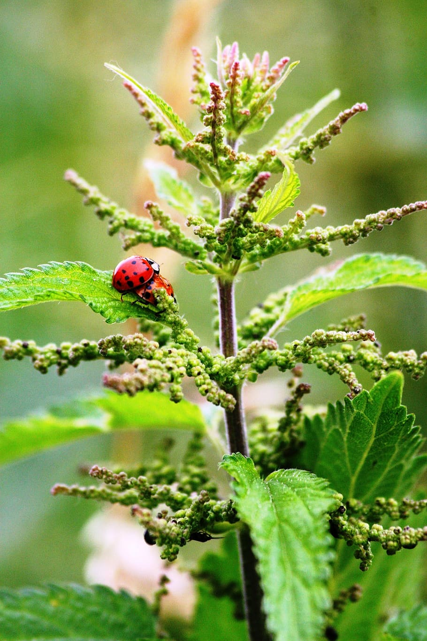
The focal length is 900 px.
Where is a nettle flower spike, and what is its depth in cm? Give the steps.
Position in the image: (248, 87)
Opposite edges: (237, 43), (247, 132)
Span in the image = sqrt((247 - 237)^2 + (132 - 43)^2) = 90 px
Real span ≈ 1.3 cm
Distance = focal length * real span / span in the image = 900 * 1.3 / 90 = 13.0 cm
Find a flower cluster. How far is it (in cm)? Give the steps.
Position in the image: (171, 493)
Opposite edges: (54, 486), (235, 511)
Span in the image = sqrt((235 - 54)^2 + (511 - 486)^2) = 183 px
Real span ≈ 2.7 cm
Distance = focal length * real span / span in the image = 900 * 2.7 / 183 = 13.3 cm
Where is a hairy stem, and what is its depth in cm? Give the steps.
Position in the image: (240, 447)
Opposite edges: (221, 193), (256, 639)
Span in the image = sqrt((256 - 221)^2 + (639 - 193)^2) = 447 px
Real span ≈ 6.8 cm
Distance = focal length * real span / span in the image = 900 * 6.8 / 447 = 13.7 cm
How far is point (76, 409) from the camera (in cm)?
15.0
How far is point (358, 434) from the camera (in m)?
0.131
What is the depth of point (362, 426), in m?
0.129
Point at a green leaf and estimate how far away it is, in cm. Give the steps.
Position in the image: (157, 105)
Opposite edges: (105, 62), (193, 138)
Span in the image = sqrt((193 - 105)^2 + (138 - 62)^2) = 116 px
Real span ≈ 1.7 cm
Distance = focal length * real span / span in the image = 900 * 1.7 / 116 = 13.2 cm
